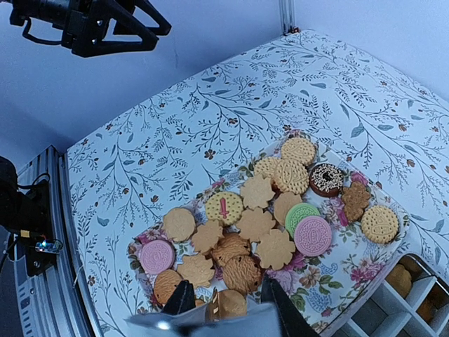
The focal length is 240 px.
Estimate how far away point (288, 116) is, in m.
0.37
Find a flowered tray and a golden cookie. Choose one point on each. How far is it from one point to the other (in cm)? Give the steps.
Flowered tray: pixel (323, 283), depth ≈ 21.7 cm
Golden cookie: pixel (256, 191), depth ≈ 28.2 cm
Difference across the image ≈ 11.5 cm
Depth difference = 28.2 - 21.7 = 6.5 cm
Straight-line distance = √(difference across the image² + depth difference²) = √(11.5² + 6.5²) = 13.2 cm
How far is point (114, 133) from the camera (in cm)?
44.0
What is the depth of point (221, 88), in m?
0.46
